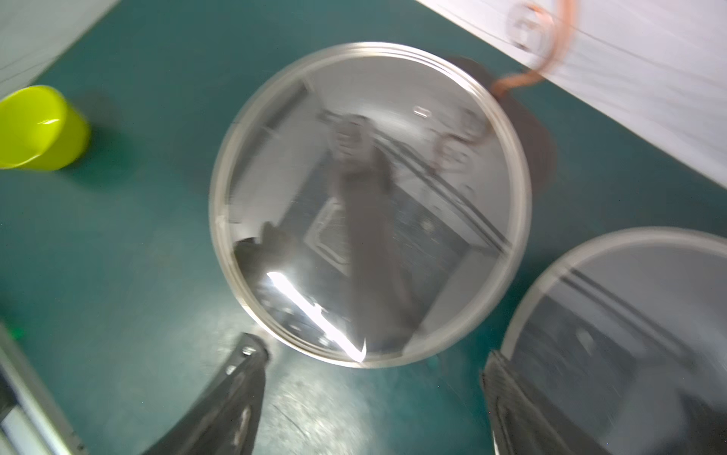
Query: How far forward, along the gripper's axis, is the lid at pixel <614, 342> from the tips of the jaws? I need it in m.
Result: 0.134 m.
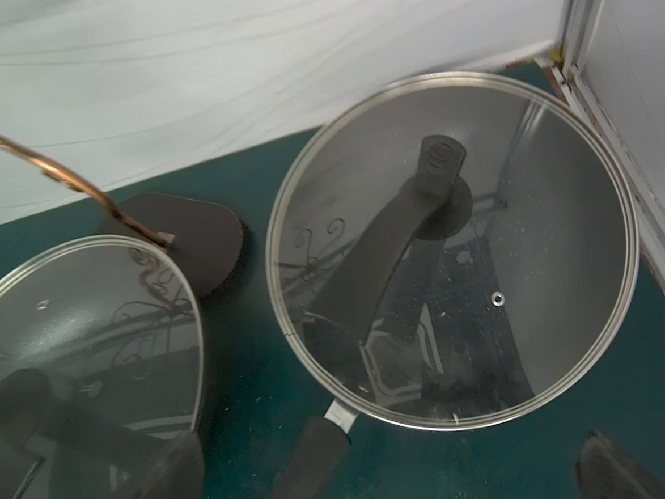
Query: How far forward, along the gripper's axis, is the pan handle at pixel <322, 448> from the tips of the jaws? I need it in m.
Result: 0.122 m.
